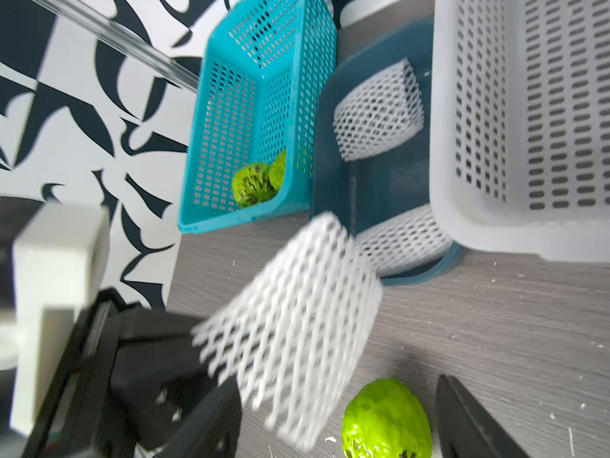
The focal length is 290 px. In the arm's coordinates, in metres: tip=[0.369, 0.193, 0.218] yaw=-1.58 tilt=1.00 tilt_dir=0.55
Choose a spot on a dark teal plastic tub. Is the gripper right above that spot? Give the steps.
Dark teal plastic tub: at (372, 188)
Spot straight below the gripper: (500, 355)
Offset right in the picture: about -0.114 m
Offset up in the picture: about 0.170 m
Picture right, in the arm's axes = (cos(yaw), sin(yaw)) = (cos(-1.58), sin(-1.58)) = (-0.009, -1.000)
Picture up, in the arm's axes = (-sin(yaw), cos(yaw)) = (1.000, -0.009)
Move = offset right * picture right + offset up * picture up = -0.114 * (-0.009, -1.000) + 0.170 * (1.000, -0.009) = (0.171, 0.112) m
Goal = tip + move = (0.369, 0.193) + (0.171, 0.112) = (0.540, 0.305) m
Length of the move = sqrt(0.171^2 + 0.112^2) = 0.204 m
Lined up (within 0.02 m)? 0.204 >= 0.02, so no
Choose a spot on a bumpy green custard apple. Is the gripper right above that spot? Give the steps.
Bumpy green custard apple: at (386, 433)
Spot straight below the gripper: (500, 355)
Offset right in the picture: about -0.074 m
Offset up in the picture: about -0.053 m
Picture right, in the arm's axes = (cos(yaw), sin(yaw)) = (cos(-1.58), sin(-1.58)) = (-0.009, -1.000)
Picture up, in the arm's axes = (-sin(yaw), cos(yaw)) = (1.000, -0.009)
Move = offset right * picture right + offset up * picture up = -0.074 * (-0.009, -1.000) + (-0.053) * (1.000, -0.009) = (-0.052, 0.074) m
Goal = tip + move = (0.369, 0.193) + (-0.052, 0.074) = (0.317, 0.267) m
Length of the move = sqrt((-0.052)^2 + 0.074^2) = 0.090 m
Lined up (within 0.02 m)? 0.090 >= 0.02, so no
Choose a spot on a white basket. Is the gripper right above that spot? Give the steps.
White basket: at (602, 91)
Spot straight below the gripper: (500, 355)
Offset right in the picture: about 0.105 m
Offset up in the picture: about 0.185 m
Picture right, in the arm's axes = (cos(yaw), sin(yaw)) = (cos(-1.58), sin(-1.58)) = (-0.009, -1.000)
Picture up, in the arm's axes = (-sin(yaw), cos(yaw)) = (1.000, -0.009)
Move = offset right * picture right + offset up * picture up = 0.105 * (-0.009, -1.000) + 0.185 * (1.000, -0.009) = (0.184, -0.107) m
Goal = tip + move = (0.369, 0.193) + (0.184, -0.107) = (0.553, 0.086) m
Length of the move = sqrt(0.184^2 + (-0.107)^2) = 0.213 m
Lined up (within 0.02 m)? 0.213 >= 0.02, so no
